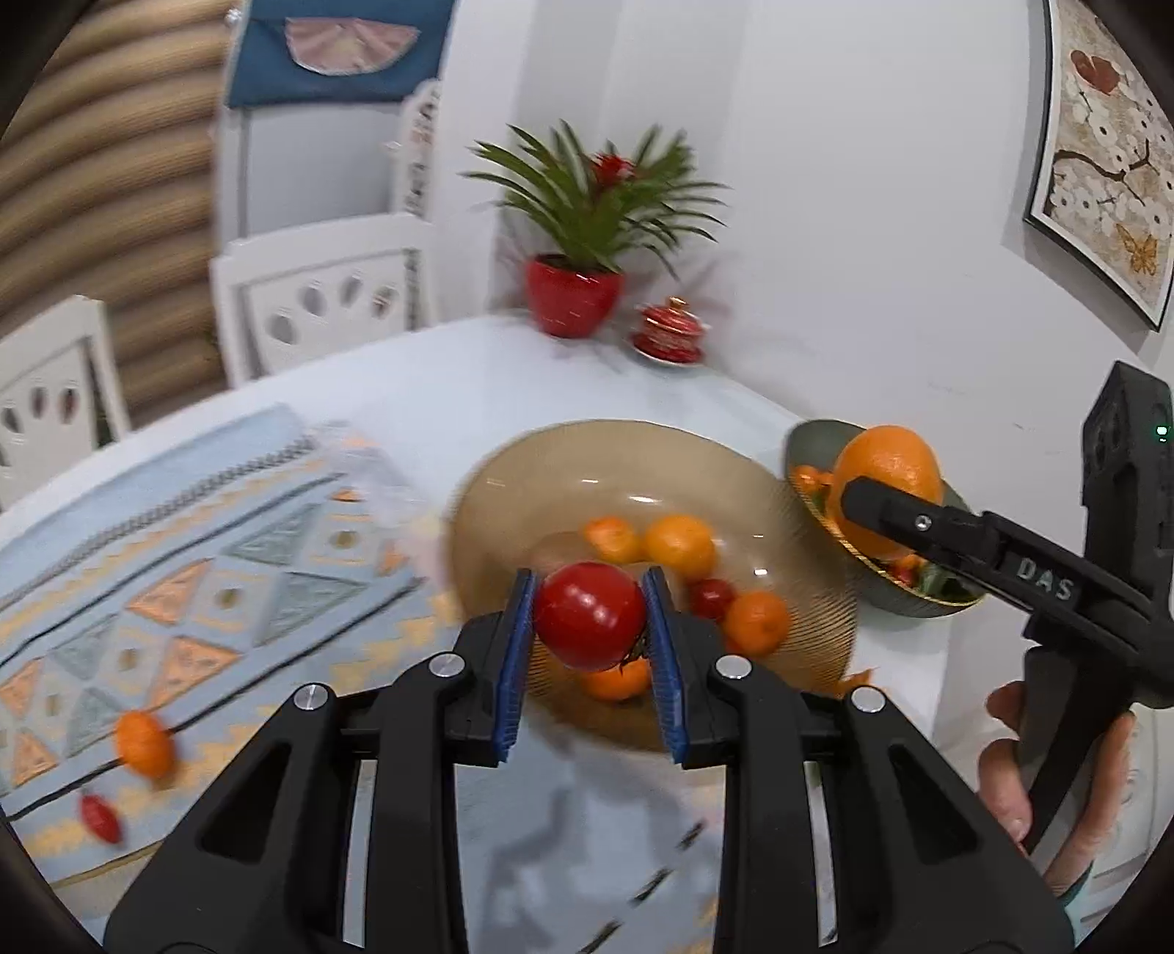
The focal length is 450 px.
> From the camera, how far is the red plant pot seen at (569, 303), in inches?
24.5 inches.
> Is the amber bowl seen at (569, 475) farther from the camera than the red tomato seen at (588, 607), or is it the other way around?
The amber bowl.
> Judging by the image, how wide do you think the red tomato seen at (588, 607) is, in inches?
Just about 1.1 inches.
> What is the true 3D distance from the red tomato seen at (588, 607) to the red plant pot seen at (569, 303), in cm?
Approximately 58.7 centimetres.
